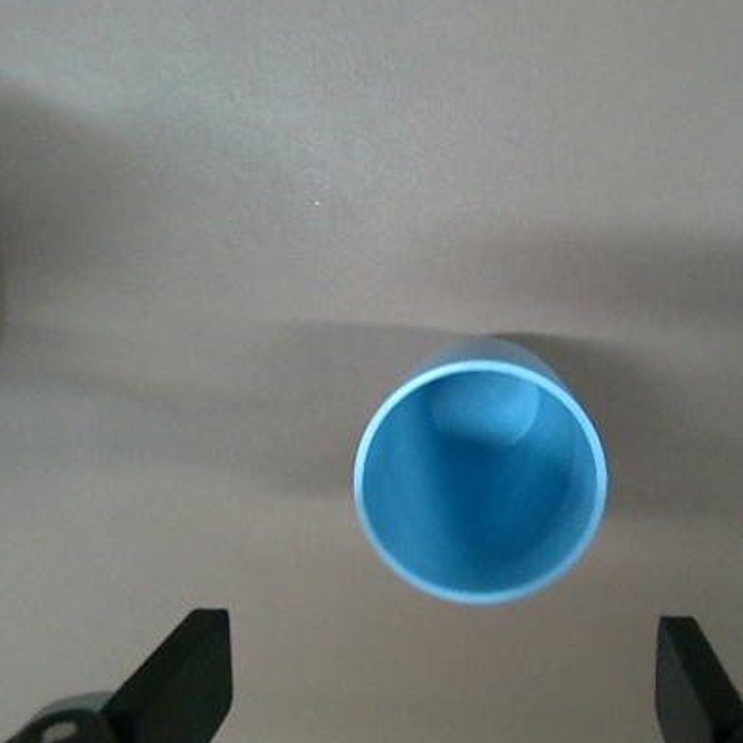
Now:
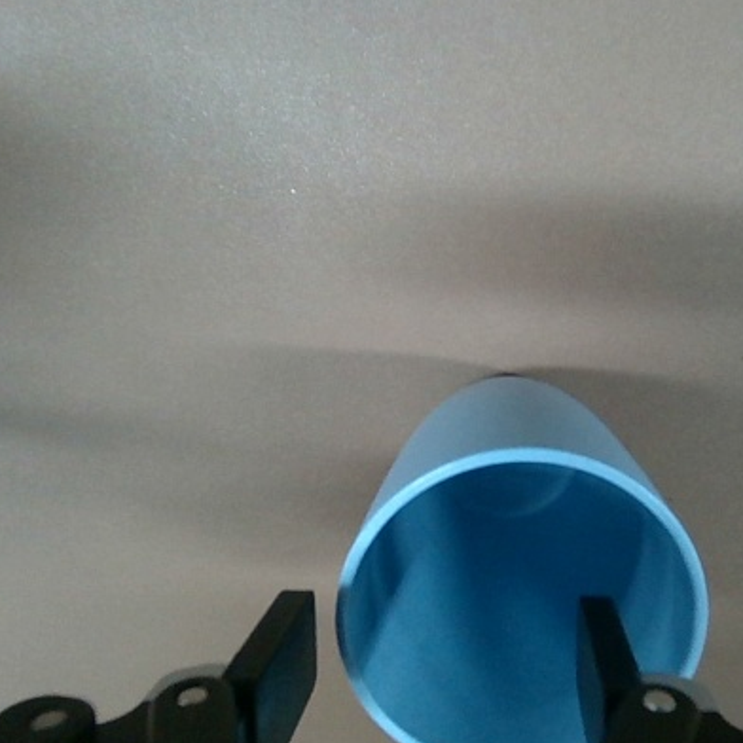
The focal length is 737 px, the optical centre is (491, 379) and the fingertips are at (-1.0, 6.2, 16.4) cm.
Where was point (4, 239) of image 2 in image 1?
[100, 244]
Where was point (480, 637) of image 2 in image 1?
[460, 523]
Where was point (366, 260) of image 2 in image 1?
[374, 254]
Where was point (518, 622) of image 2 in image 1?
[483, 513]
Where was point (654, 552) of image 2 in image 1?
[580, 464]
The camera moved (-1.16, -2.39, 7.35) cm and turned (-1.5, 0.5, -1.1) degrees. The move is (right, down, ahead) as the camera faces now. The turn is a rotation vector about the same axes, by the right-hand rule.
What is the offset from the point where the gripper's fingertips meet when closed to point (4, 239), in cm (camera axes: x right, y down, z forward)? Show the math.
In image 1: (100, 244)
Lens distortion: small
Corrected for the turn = (100, 244) rotated by (1.5, -0.5, 1.1) degrees = (92, 216)
Disparity in x = 92 - 4 = 88 px
Pixels from centre = 92 - 491 = -399 px
Depth = (focal length * move right - pixels from centre * move ahead) / disparity = (737 * (-1.16) - (-399) * 7.35) / 88 = (-854.92 - (-2932.65)) / 88 = 2077.73 / 88 = 23.6 cm
Right of the camera ≈ -15.8 cm
Down from the camera ≈ -4.5 cm
Offset = (right, down, depth) - fingertips = (-15.8, -4.5, 23.6) - (-1.0, 6.2, 16.4) = (-14.8, -10.7, 7.2) cm
Between the fingers? no
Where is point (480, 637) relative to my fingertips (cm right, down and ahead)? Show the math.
In image 1: (460, 523)
Lens distortion: small
Corrected for the turn = (460, 523) rotated by (1.5, -0.5, 1.1) degrees = (451, 502)
Disparity in y = 502 - 637 = -135 px
Pixels from centre = 502 - 379 = 123 px
Depth = (focal length * move down - pixels from centre * move ahead) / disparity = (737 * (-2.39) - 123 * 7.35) / (-135) = (-1761.43 - 904.05) / (-135) = -2665.48 / (-135) = 19.7 cm
Right of the camera = (x - centre x) * depth / focal length = (480 - 491) * 19.7 / 737 = -0.3 cm
Down from the camera = (y - centre y) * depth / focal length = (637 - 379) * 19.7 / 737 = 6.9 cm
Offset = (right, down, depth) - fingertips = (-0.3, 6.9, 19.7) - (-1.0, 6.2, 16.4) = (0.7, 0.7, 3.3) cm
Between the fingers? no
